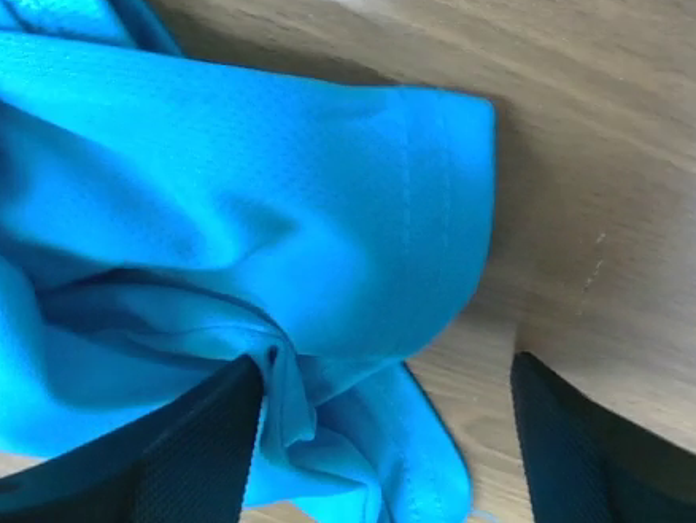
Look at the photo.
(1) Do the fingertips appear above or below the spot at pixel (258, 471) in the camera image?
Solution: above
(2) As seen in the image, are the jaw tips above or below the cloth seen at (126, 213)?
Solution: below
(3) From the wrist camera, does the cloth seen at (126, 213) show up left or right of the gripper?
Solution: left
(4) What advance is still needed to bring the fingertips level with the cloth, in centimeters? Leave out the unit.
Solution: 0.6
